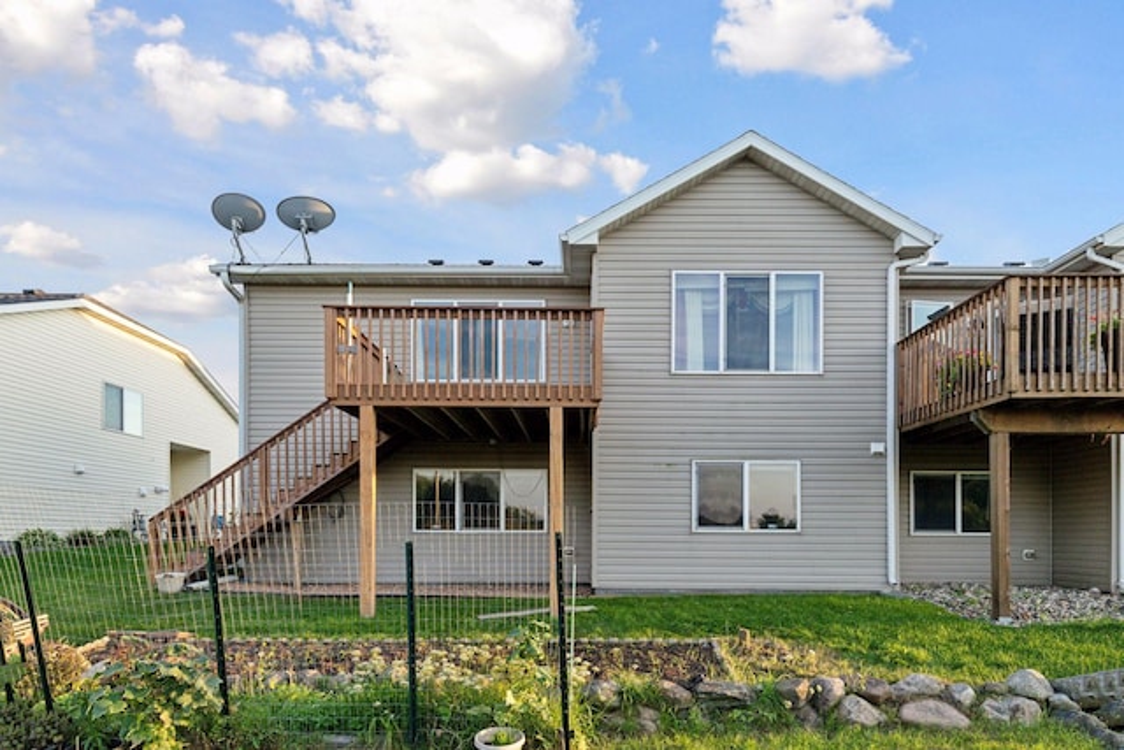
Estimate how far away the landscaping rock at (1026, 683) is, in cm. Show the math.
Edge pixels: (1006, 679), (1053, 693)
Actual size ≈ 36.1 cm
Size in the image = √((1053 - 1006)² + (693 - 679)²) = 49 px
Focal length ≈ 720 px
Depth = focal length × actual size / size in the image = 720 × 36.1 / 49 = 530.4 cm
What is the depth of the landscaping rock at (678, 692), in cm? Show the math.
Edge pixels: (658, 681), (693, 704)
Actual size ≈ 29.7 cm
Size in the image = √((693 - 658)² + (704 - 681)²) = 42 px
Depth = focal length × actual size / size in the image = 720 × 29.7 / 42 = 509.1 cm
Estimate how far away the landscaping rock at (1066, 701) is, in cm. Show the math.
Edge pixels: (1047, 705), (1081, 707)
Actual size ≈ 24.1 cm
Size in the image = √((1081 - 1047)² + (707 - 705)²) = 34 px
Depth = focal length × actual size / size in the image = 720 × 24.1 / 34 = 510.4 cm
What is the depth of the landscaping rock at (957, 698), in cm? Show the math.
Edge pixels: (946, 685), (974, 704)
Actual size ≈ 24.3 cm
Size in the image = √((974 - 946)² + (704 - 685)²) = 34 px
Depth = focal length × actual size / size in the image = 720 × 24.3 / 34 = 514.6 cm
